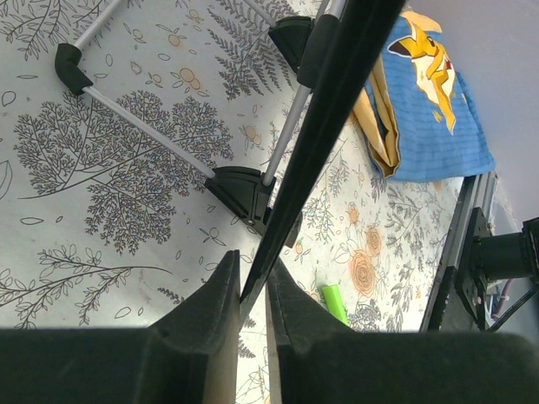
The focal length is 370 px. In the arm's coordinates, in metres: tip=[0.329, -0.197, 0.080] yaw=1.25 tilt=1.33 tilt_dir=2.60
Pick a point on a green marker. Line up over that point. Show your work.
Green marker: pixel (330, 291)
Where the gripper would land: (162, 284)
Error right in the image ≈ 0.142 m
Error up in the image ≈ 0.011 m
Image right, in the arm's axes = (cos(yaw), sin(yaw)) = (cos(1.25), sin(1.25)) = (0.315, 0.949)
Image up, in the arm's axes = (-sin(yaw), cos(yaw)) = (-0.949, 0.315)
Move = error right × image right + error up × image up = 0.142 × (0.315, 0.949) + 0.011 × (-0.949, 0.315) = (0.034, 0.138) m
Goal = tip + move = (0.329, -0.197) + (0.034, 0.138) = (0.363, -0.059) m
Length of the move = √(0.034² + 0.138²) = 0.142 m
Already lined up (within 0.02 m)? 0.142 ≥ 0.02, so no
